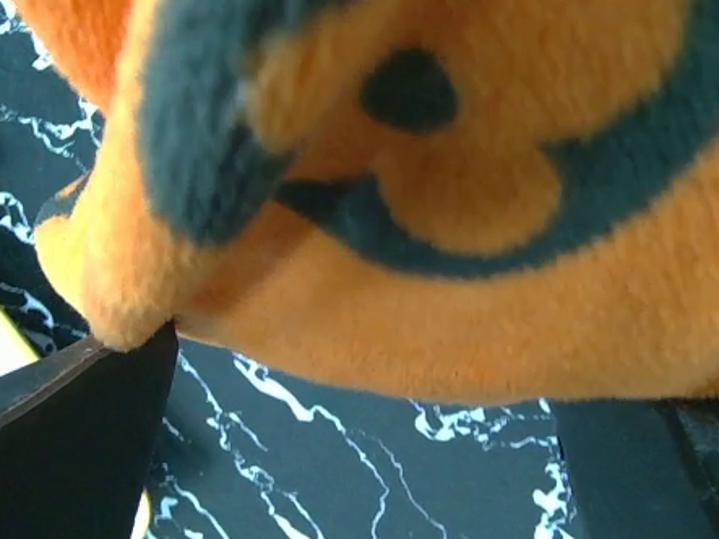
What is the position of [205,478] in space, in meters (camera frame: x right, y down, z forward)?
(-0.079, 0.106, 0.329)

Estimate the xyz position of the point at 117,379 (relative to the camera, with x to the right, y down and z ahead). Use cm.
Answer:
(-4.2, 1.9, 11.1)

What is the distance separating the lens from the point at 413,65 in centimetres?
6.2

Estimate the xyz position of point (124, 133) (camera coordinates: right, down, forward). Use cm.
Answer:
(-2.4, -1.4, 6.5)

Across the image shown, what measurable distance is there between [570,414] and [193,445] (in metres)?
0.245

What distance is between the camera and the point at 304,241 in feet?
0.258

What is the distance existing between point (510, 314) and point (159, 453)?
0.980ft

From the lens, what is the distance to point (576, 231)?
0.070 m

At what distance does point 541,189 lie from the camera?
69 millimetres

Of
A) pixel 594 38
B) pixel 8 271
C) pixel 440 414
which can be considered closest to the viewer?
pixel 594 38

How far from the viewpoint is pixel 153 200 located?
0.219 ft

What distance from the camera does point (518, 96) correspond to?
6.3 cm

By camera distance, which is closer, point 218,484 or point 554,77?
point 554,77

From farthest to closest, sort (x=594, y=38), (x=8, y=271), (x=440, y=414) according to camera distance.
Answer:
1. (x=8, y=271)
2. (x=440, y=414)
3. (x=594, y=38)

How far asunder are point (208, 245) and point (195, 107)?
0.055ft

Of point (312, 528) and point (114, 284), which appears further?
point (312, 528)

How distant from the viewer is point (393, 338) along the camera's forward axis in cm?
8.7

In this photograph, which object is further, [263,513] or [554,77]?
[263,513]

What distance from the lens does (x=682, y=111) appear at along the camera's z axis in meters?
0.060

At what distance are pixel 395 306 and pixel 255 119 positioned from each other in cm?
3.3

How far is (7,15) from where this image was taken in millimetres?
294
